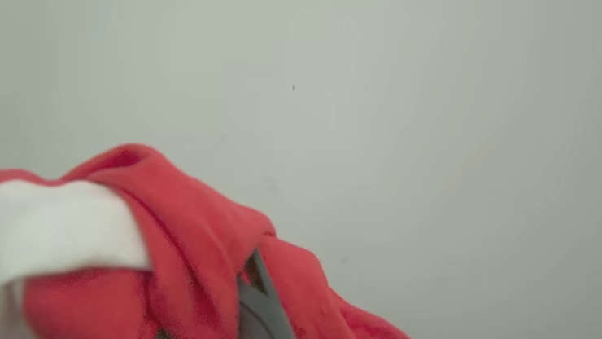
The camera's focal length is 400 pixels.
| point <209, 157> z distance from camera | 62 cm |
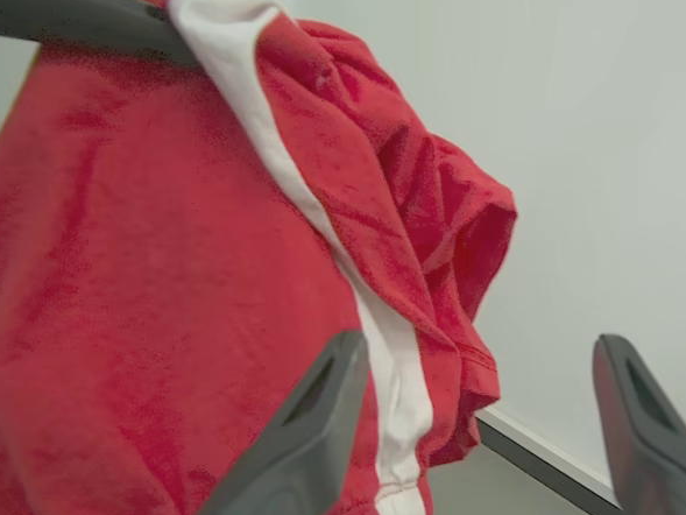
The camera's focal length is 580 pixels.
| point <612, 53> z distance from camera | 64 cm |
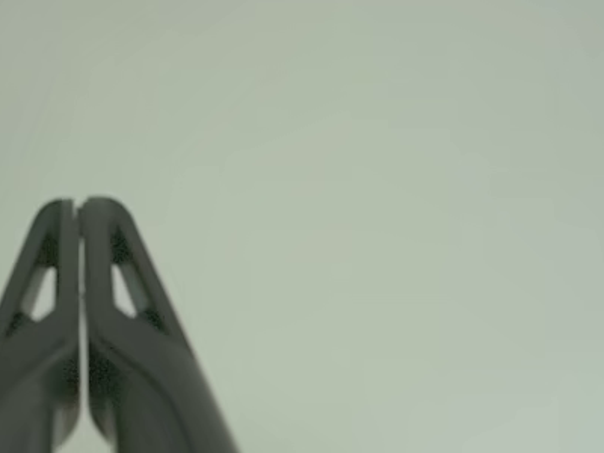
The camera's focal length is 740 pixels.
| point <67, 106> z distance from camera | 68 cm |
